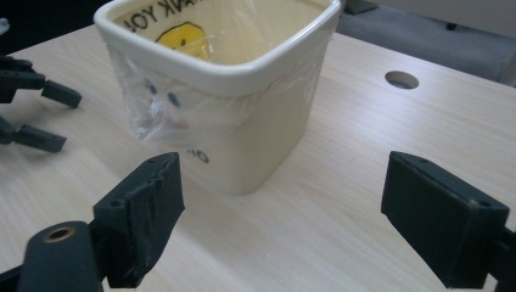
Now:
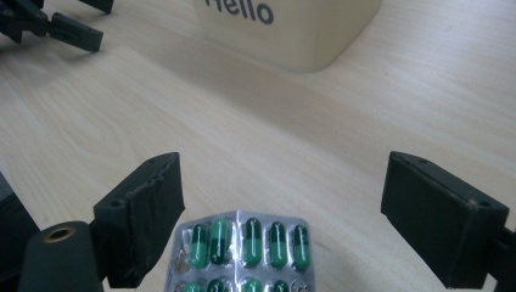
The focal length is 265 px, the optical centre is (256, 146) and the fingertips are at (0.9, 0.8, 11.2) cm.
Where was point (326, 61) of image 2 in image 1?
[254, 185]
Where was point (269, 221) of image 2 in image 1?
out of view
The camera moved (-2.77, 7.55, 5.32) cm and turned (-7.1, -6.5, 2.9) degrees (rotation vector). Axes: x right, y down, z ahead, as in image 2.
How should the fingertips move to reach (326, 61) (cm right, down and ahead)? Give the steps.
In image 1: (254, 185)
Lens distortion: small
Without the rotation = (254, 185) rotated by (7.1, 6.5, -2.9) degrees = (285, 151)
Disparity in y = 151 - 61 = 90 px
Pixels from centre = 151 - 146 = 5 px
Depth = (focal length * move down - pixels from centre * move ahead) / disparity = (265 * 7.55 - 5 * 5.32) / 90 = (2000.75 - 26.6) / 90 = 1974.15 / 90 = 21.9 cm
Right of the camera = (x - centre x) * depth / focal length = (326 - 256) * 21.9 / 265 = 5.8 cm
Down from the camera = (y - centre y) * depth / focal length = (61 - 146) * 21.9 / 265 = -7.0 cm
Offset = (right, down, depth) - fingertips = (5.8, -7.0, 21.9) - (0.9, 0.8, 11.2) = (4.9, -7.8, 10.7) cm
Between the fingers? no
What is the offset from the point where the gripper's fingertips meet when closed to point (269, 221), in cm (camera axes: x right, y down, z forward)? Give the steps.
In image 1: out of view, so can't triangulate
Depth ≈ 13.0 cm
Right of the camera = (x - centre x) * depth / focal length = (269 - 256) * 13.0 / 265 = 0.6 cm
Down from the camera = (y - centre y) * depth / focal length = (221 - 146) * 13.0 / 265 = 3.7 cm
Offset = (right, down, depth) - fingertips = (0.6, 3.7, 13.0) - (0.9, 0.8, 11.2) = (-0.3, 2.9, 1.8) cm
Between the fingers? no
